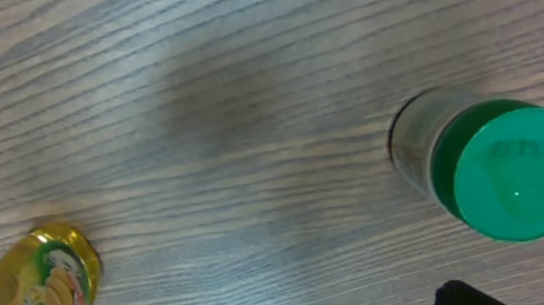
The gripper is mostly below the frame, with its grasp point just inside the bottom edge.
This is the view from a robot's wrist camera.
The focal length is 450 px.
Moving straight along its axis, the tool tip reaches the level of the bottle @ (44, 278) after 118 millimetres.
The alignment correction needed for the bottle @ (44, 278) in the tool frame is 97 millimetres left and 101 millimetres down.
